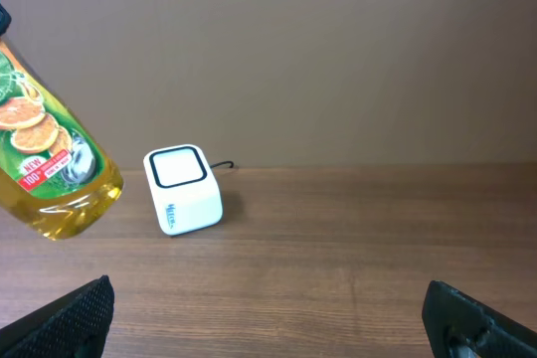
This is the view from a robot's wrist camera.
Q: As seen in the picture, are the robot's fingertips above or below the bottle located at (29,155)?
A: below
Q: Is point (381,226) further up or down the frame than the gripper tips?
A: up
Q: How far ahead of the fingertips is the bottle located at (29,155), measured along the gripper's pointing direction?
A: approx. 3.2 inches
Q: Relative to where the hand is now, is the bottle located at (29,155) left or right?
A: left
